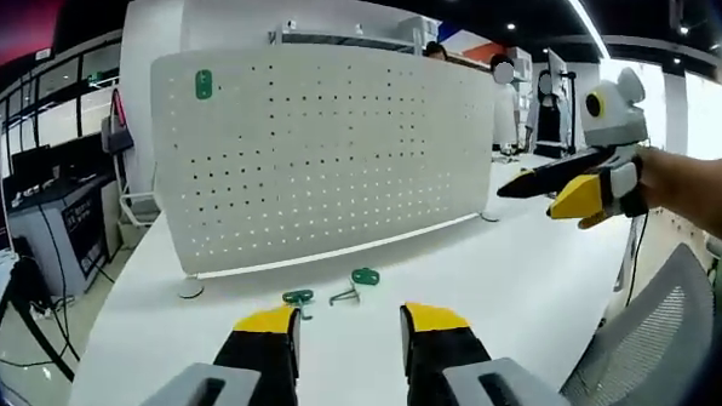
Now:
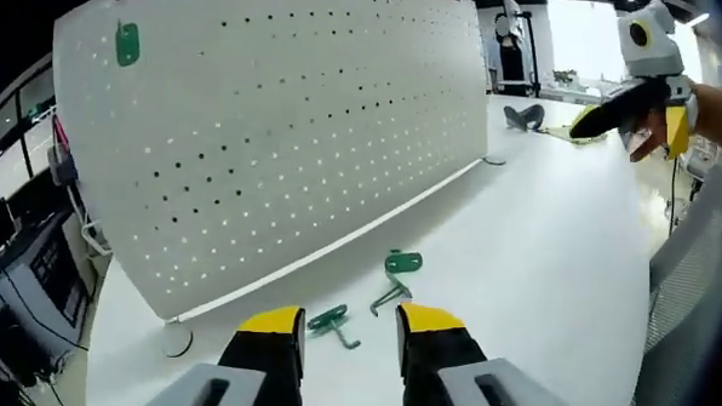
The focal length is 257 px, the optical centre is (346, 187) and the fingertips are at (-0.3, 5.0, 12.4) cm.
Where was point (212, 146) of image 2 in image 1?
[250, 165]
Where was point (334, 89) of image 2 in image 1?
[346, 139]
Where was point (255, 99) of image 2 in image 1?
[284, 140]
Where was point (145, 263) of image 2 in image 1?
[187, 230]
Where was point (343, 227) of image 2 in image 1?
[335, 243]
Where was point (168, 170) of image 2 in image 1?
[217, 174]
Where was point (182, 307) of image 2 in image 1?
[202, 268]
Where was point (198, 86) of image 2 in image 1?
[246, 124]
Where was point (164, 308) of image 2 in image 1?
[189, 265]
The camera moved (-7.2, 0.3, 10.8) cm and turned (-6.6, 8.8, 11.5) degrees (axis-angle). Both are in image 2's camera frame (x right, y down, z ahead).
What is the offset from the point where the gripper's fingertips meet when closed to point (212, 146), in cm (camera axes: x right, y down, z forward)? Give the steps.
Match in image 1: (250, 165)
Lens distortion: too large to triangulate
Estimated depth ≈ 23.0 cm
Right of the camera ≈ -13.4 cm
Down from the camera ≈ -4.2 cm
Offset = (right, down, depth) − fingertips = (-13.4, -4.2, 23.0) − (-0.3, 5.0, 12.4) = (-13.1, -9.2, 10.6) cm
Would the fingertips close on that exact spot? no
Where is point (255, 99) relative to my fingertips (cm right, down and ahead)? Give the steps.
Match in image 1: (284, 140)
Lens distortion: too large to triangulate
Estimated depth ≈ 24.3 cm
Right of the camera ≈ -9.5 cm
Down from the camera ≈ -9.1 cm
Offset = (right, down, depth) − fingertips = (-9.5, -9.1, 24.3) − (-0.3, 5.0, 12.4) = (-9.2, -14.1, 11.9) cm
Would the fingertips close on that exact spot? no
